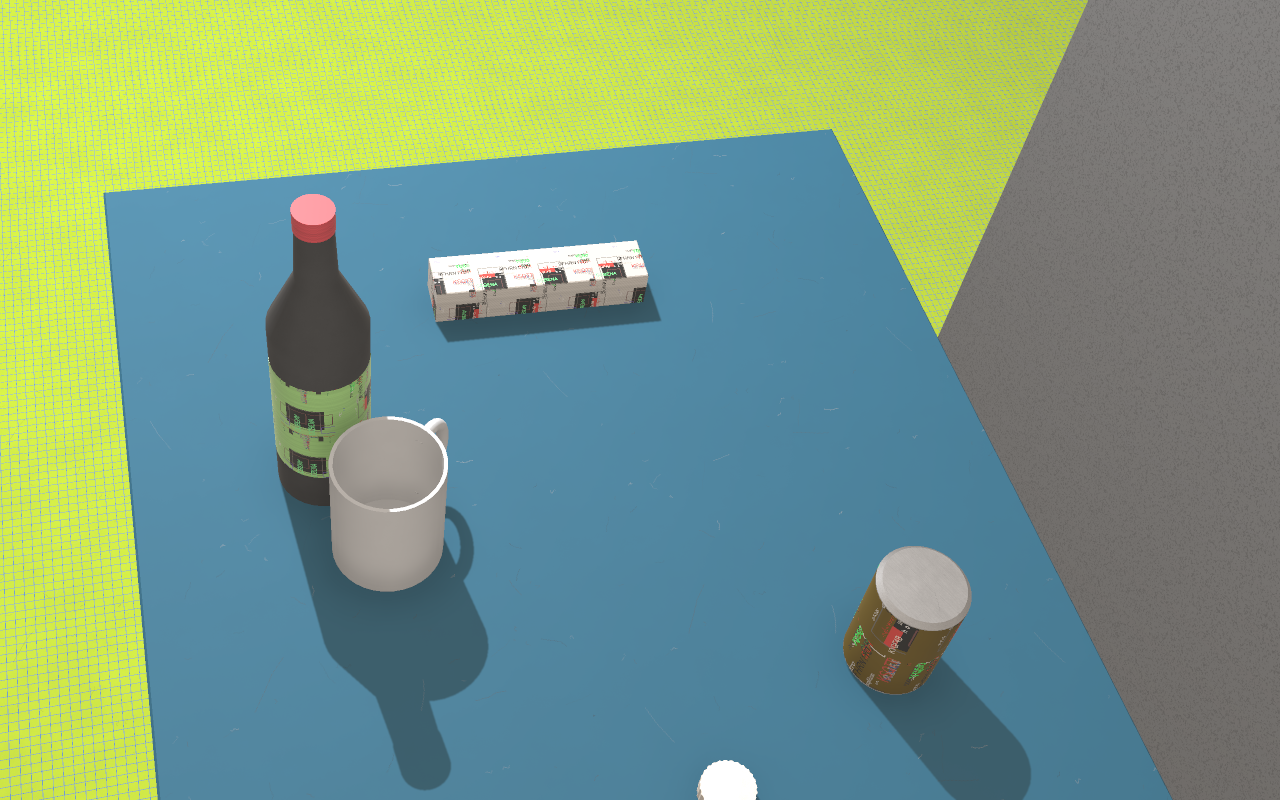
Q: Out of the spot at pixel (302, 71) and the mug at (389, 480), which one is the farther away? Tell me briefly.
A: The spot at pixel (302, 71), by depth.
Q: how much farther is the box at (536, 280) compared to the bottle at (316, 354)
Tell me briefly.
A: Around 0.28 m, I think.
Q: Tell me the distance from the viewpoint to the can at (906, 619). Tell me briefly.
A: The depth is 1.10 m.
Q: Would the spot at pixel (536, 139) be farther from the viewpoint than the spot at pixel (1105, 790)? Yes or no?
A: Yes
